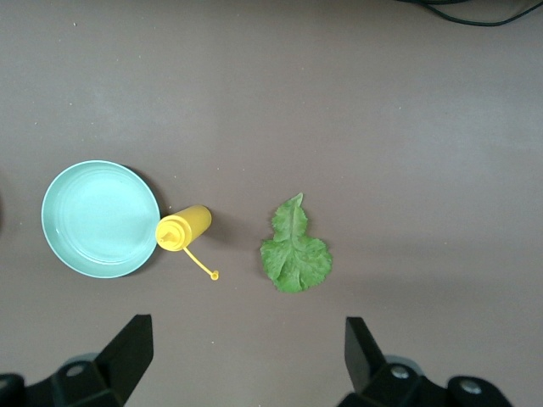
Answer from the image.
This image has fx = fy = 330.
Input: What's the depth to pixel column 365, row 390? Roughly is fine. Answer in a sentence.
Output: Pixel column 365, row 390 appears at a camera distance of 9 cm.
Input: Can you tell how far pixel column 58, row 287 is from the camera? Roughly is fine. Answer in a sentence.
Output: Relative to the camera, pixel column 58, row 287 sits at a depth of 58 cm.
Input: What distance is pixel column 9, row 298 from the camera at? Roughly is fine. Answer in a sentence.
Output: The depth of pixel column 9, row 298 is 59 cm.
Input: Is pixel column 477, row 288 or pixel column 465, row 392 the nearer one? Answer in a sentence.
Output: Of pixel column 477, row 288 and pixel column 465, row 392, the camera is closer to pixel column 465, row 392.
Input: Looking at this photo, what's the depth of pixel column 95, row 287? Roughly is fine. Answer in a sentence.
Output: The range from the camera to pixel column 95, row 287 is 58 cm.
